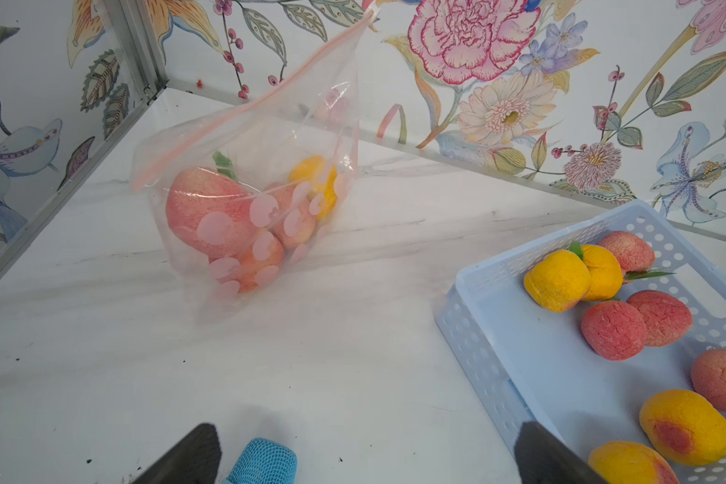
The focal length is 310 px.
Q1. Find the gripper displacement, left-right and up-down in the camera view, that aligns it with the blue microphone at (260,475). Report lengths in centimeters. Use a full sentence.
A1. Getting the TCP in line with the blue microphone at (260,475) takes 7.3 cm left and 12.4 cm down.

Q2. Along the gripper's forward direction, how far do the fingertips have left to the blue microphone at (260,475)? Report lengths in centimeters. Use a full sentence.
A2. The approach-axis offset between the TCP and the blue microphone at (260,475) is 6.4 cm.

